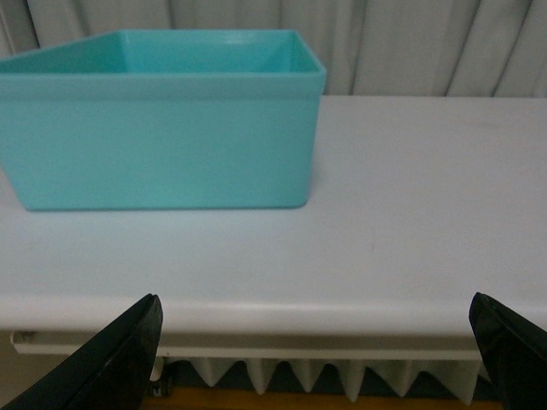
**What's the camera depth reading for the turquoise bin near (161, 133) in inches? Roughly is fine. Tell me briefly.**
Maybe 11 inches.

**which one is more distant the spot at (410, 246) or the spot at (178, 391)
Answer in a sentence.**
The spot at (178, 391) is the more distant one.

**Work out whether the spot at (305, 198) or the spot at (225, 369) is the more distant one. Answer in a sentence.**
The farther one is the spot at (225, 369).

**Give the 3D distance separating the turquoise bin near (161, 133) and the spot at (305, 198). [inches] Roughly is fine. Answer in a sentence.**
My estimate is 5 inches.

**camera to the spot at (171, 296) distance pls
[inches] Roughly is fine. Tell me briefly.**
Roughly 10 inches from the viewpoint.

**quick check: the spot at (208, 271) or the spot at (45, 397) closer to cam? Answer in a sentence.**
I'd say the spot at (45, 397).

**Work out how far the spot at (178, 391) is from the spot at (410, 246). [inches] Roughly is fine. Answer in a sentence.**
It's about 31 inches.

